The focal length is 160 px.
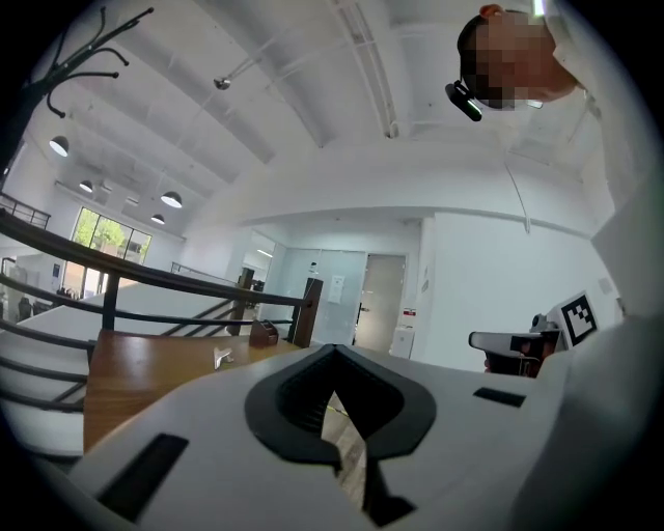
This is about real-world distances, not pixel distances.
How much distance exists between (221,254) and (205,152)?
255.0 cm

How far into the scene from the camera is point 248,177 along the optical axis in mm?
3251

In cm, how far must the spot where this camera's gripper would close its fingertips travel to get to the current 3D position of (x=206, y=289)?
96.8

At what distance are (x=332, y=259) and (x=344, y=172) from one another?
7.952ft

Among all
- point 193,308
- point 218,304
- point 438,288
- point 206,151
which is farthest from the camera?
point 206,151

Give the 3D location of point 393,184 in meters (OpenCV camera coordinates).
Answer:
(0.714, -1.003, 1.648)

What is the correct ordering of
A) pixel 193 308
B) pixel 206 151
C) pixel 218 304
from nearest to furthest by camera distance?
1. pixel 193 308
2. pixel 218 304
3. pixel 206 151

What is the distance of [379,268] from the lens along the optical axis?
146.16 inches

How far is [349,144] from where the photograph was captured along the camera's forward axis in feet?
7.019

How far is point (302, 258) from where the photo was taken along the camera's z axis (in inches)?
178.26

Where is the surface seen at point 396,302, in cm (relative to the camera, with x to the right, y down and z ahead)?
(145.9, 76.3, 340.2)

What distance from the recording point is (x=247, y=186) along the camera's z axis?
10.285 ft

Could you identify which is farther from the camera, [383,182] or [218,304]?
[218,304]

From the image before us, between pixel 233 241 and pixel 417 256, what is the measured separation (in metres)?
4.184

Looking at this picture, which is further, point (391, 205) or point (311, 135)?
point (311, 135)

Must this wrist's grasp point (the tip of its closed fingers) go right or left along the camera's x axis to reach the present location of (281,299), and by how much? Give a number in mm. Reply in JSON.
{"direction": "left", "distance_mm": 468}

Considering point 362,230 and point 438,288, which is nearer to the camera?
point 438,288

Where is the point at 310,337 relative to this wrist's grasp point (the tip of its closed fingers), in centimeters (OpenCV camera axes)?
(-28.5, 80.3, 174.3)

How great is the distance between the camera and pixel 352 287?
149.47 inches

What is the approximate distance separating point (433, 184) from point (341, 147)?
159.2 cm

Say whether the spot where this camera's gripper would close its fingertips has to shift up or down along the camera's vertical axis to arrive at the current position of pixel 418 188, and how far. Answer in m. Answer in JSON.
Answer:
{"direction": "up", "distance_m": 0.956}

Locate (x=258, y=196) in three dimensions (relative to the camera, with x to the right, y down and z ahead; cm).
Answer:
(-146.1, -143.4, 276.5)

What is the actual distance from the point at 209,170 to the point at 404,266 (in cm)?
542.5

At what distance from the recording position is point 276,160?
2.904m

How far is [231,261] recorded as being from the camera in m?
3.172

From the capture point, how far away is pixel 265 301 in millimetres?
1182

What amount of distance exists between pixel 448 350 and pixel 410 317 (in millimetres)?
1201
